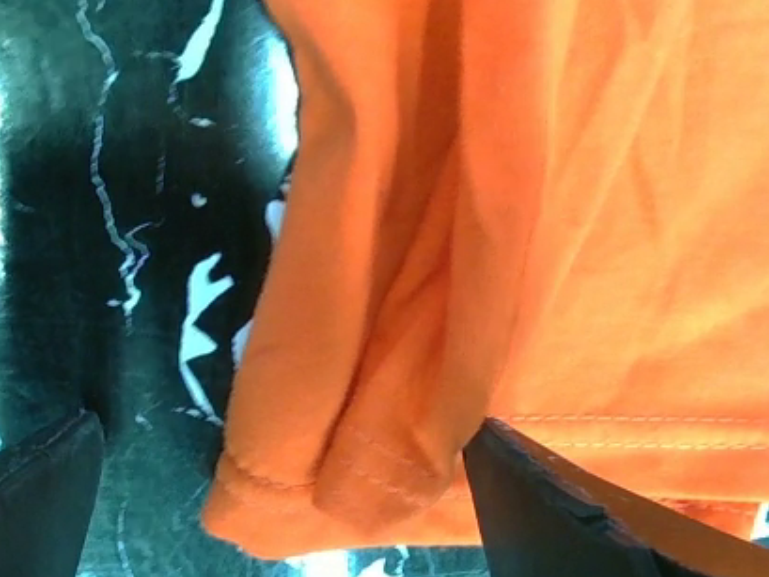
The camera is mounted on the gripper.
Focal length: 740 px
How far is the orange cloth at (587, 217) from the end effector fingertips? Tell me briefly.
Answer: Approximately 0.073 meters.
